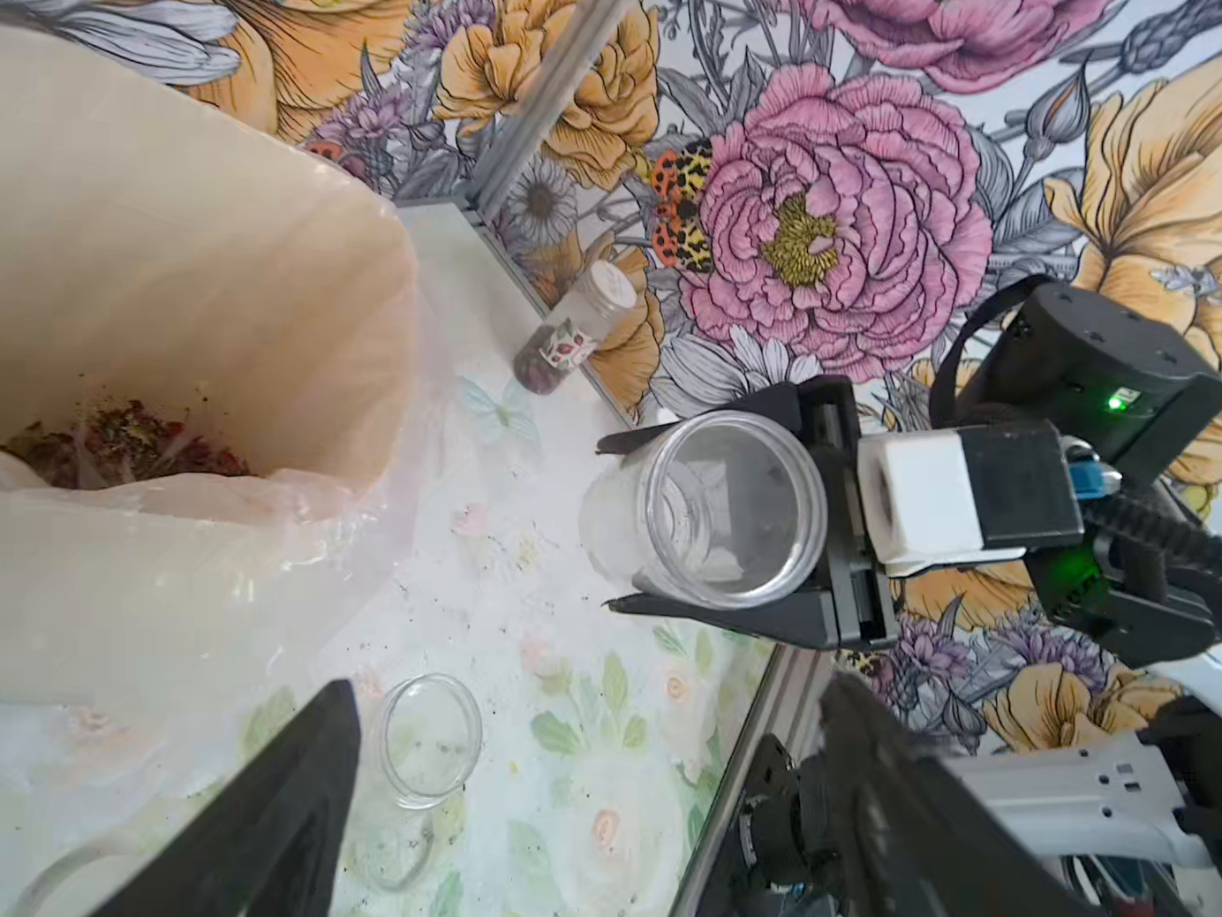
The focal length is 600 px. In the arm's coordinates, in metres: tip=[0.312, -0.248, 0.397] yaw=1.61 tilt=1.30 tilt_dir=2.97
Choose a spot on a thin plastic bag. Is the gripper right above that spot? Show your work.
Thin plastic bag: at (49, 246)
Going straight down, the gripper lands at: (169, 904)
Error right in the picture ≈ -0.184 m
Error up in the picture ≈ 0.227 m
Picture right, in the arm's axes = (cos(yaw), sin(yaw)) = (cos(1.61), sin(1.61)) = (-0.039, 0.999)
Picture up, in the arm's axes = (-sin(yaw), cos(yaw)) = (-0.999, -0.039)
Move = error right × picture right + error up × picture up = -0.184 × (-0.039, 0.999) + 0.227 × (-0.999, -0.039) = (-0.220, -0.193) m
New position = tip + move = (0.312, -0.248) + (-0.220, -0.193) = (0.092, -0.441) m
Length of the move = √((-0.220)² + (-0.193)²) = 0.293 m
Lined up (within 0.02 m)? 0.293 ≥ 0.02, so no
